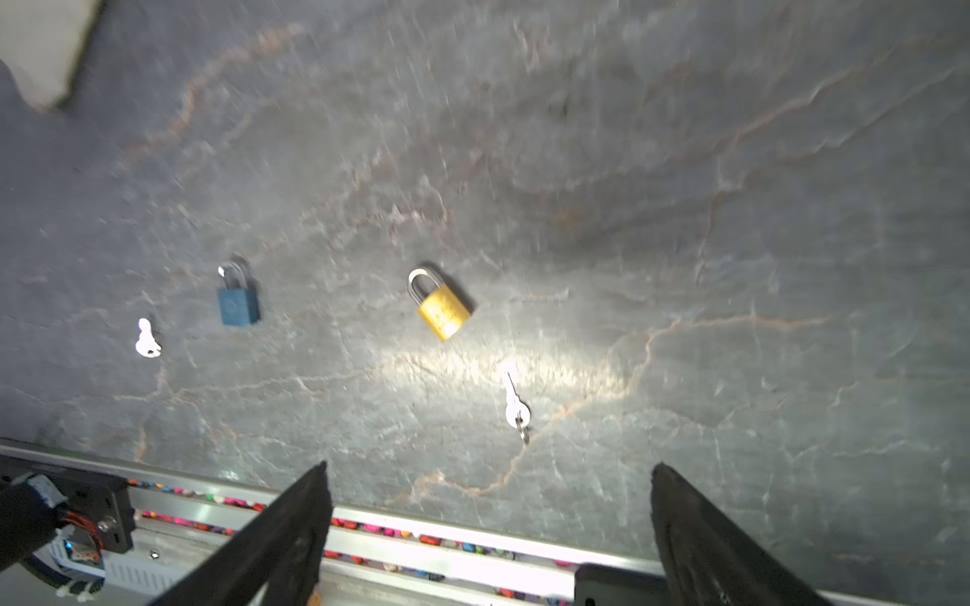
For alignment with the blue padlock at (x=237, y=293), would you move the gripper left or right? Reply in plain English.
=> To bring the tool in line with the blue padlock at (x=237, y=293), nudge it left.
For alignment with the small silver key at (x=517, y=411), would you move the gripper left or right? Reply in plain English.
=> To bring the tool in line with the small silver key at (x=517, y=411), nudge it right.
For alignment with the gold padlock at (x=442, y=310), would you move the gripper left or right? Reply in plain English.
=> To bring the tool in line with the gold padlock at (x=442, y=310), nudge it left.
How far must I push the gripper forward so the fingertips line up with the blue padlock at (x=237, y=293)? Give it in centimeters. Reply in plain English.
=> In the pointing direction, the distance still to close between the jaws and the blue padlock at (x=237, y=293) is 14.8 cm.
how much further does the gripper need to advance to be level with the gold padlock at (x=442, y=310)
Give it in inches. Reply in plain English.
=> The forward offset of the gold padlock at (x=442, y=310) from the gripper's fingertips along the gripper's pointing direction is 4.3 in.
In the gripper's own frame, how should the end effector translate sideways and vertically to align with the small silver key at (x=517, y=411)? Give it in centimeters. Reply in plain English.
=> To line the gripper up with the small silver key at (x=517, y=411) in its own frame, it should move 1.8 cm to the right and 6.8 cm down.
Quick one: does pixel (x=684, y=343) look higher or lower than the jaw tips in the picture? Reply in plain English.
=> In the picture, pixel (x=684, y=343) appears higher than the jaw tips.
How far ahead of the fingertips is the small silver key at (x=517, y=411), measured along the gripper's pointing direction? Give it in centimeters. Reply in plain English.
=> Counting only the direction the gripper points, the small silver key at (x=517, y=411) is ahead of the jaw tips by 9.5 cm.
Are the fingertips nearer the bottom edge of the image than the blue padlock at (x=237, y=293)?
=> Yes.
